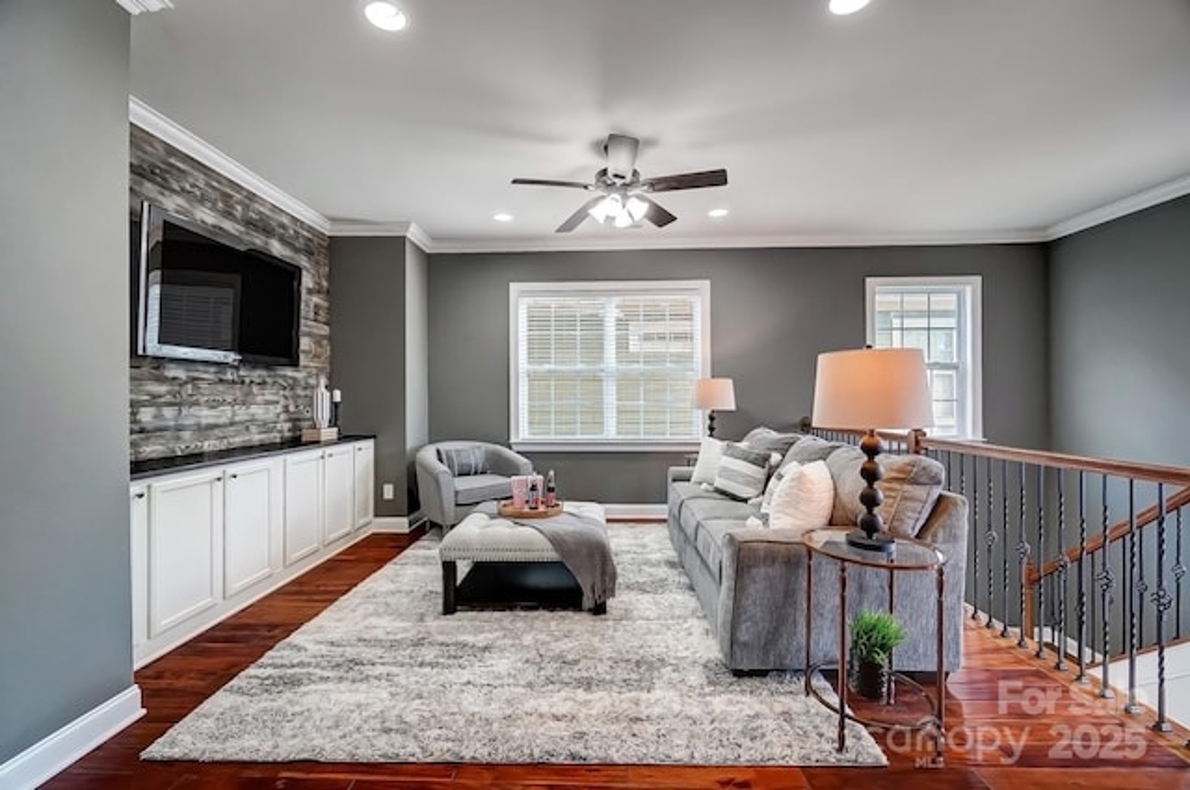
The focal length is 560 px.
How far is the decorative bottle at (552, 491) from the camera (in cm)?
336.8
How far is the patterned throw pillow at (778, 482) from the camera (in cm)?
331.1
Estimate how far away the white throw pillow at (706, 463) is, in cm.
418.4
